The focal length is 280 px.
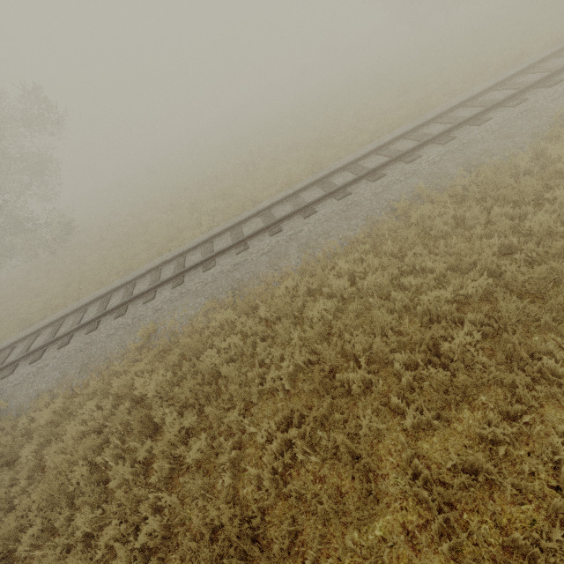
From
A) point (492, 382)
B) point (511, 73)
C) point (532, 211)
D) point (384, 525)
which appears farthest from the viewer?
point (511, 73)

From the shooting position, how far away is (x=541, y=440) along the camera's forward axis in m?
3.49

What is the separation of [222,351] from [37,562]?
15.2ft

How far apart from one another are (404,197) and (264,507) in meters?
7.74

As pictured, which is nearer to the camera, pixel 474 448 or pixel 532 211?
pixel 474 448

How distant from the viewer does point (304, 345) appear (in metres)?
6.04

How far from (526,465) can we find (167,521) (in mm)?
5141

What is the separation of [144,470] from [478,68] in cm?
2098

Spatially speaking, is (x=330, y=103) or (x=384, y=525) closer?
(x=384, y=525)

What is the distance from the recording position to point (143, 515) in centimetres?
440

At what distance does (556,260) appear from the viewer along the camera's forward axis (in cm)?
484

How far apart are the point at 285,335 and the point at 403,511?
3552 millimetres

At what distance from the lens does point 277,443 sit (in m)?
4.43

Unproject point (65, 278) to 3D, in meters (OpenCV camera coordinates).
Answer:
(-12.10, -0.17, 15.77)

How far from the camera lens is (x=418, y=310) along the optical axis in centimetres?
523

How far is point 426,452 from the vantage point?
387cm

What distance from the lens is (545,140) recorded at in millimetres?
7586

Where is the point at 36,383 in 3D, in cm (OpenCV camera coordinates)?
(-743, 308, 854)

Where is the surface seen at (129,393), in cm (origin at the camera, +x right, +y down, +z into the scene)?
(-358, 263, 664)

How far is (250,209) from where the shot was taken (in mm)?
12305

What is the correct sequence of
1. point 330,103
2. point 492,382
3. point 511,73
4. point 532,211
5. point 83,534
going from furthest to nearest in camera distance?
point 330,103, point 511,73, point 532,211, point 83,534, point 492,382

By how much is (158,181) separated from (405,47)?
91.1 ft

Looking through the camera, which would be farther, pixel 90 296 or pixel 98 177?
pixel 98 177
